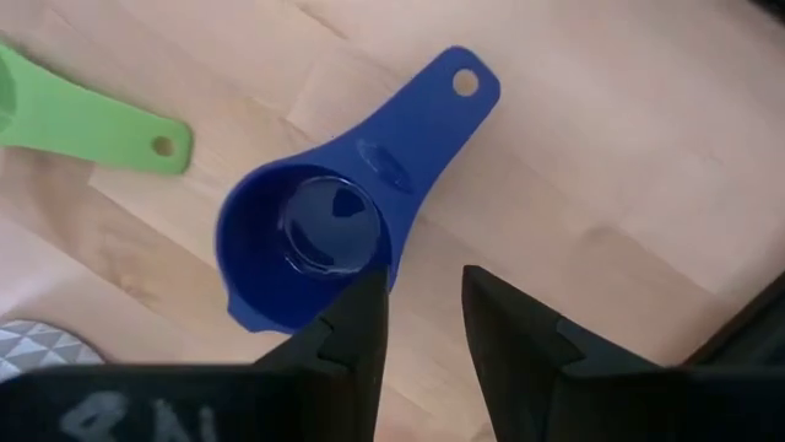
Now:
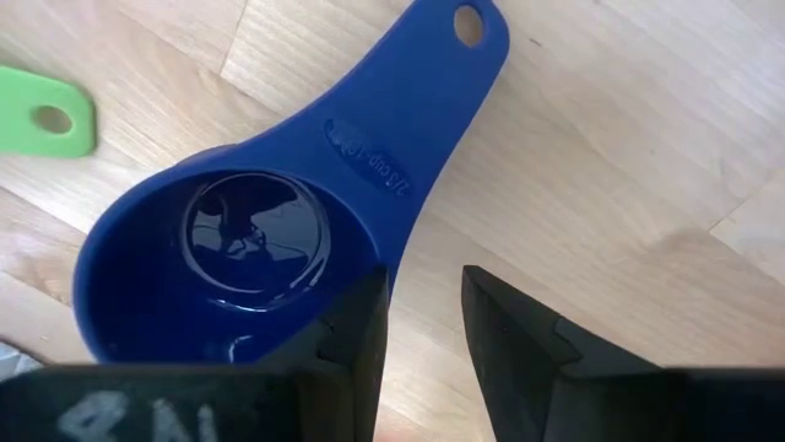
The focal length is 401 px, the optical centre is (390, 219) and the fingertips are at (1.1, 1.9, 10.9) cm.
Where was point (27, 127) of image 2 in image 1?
[146, 150]
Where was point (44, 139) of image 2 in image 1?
[155, 159]
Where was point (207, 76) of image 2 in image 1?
[276, 120]
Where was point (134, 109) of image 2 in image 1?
[219, 141]
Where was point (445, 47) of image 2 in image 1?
[446, 95]
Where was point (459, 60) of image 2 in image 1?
[456, 104]
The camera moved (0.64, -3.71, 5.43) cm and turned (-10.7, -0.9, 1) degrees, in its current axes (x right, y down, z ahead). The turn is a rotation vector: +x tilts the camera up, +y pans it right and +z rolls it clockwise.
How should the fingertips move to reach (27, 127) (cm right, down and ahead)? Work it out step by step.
Match in image 1: (146, 150)
Lens distortion: small
Without the rotation = (146, 150) rotated by (10.7, 0.9, -1) degrees = (141, 75)
Disparity in x = 141 - 27 = 114 px
Pixels from centre = 141 - 390 = -249 px
Depth = (focal length · move right - pixels from centre · move ahead) / disparity = (401 · 0.64 - (-249) · 5.43) / 114 = (256.64 - (-1352.07)) / 114 = 1608.71 / 114 = 14.1 cm
Right of the camera ≈ -12.9 cm
Down from the camera ≈ -3.3 cm
From the fingertips = (right, down, depth) - fingertips = (-12.9, -3.3, 14.1) - (1.1, 1.9, 10.9) = (-14.0, -5.2, 3.2) cm
Between the fingers? no
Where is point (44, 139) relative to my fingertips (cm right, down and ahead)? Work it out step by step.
Match in image 1: (155, 159)
Lens distortion: small
Without the rotation = (155, 159) rotated by (10.7, 0.9, -1) degrees = (151, 85)
Disparity in x = 151 - 44 = 107 px
Pixels from centre = 151 - 390 = -239 px
Depth = (focal length · move right - pixels from centre · move ahead) / disparity = (401 · 0.64 - (-239) · 5.43) / 107 = (256.64 - (-1297.77)) / 107 = 1554.41 / 107 = 14.5 cm
Right of the camera ≈ -12.7 cm
Down from the camera ≈ -3.0 cm
From the fingertips = (right, down, depth) - fingertips = (-12.7, -3.0, 14.5) - (1.1, 1.9, 10.9) = (-13.8, -4.9, 3.6) cm
Between the fingers? no
